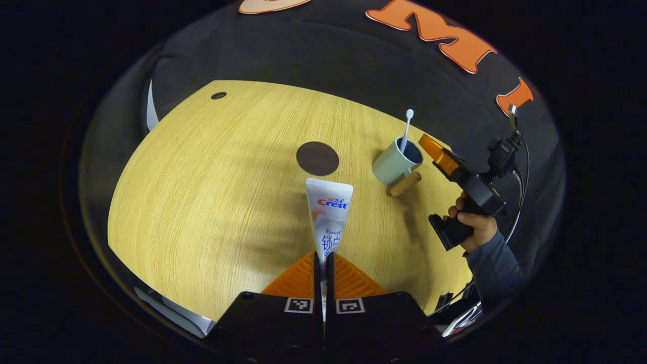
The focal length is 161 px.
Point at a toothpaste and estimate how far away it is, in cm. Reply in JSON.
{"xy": [328, 217], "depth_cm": 14.5}
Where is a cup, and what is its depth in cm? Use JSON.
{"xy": [396, 162], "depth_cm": 29.0}
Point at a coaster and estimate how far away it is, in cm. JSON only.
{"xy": [317, 159], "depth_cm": 32.3}
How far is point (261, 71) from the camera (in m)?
0.370
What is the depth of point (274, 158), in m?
0.295
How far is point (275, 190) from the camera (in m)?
0.264
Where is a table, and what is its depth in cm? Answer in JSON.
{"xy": [202, 202], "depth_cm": 21.0}
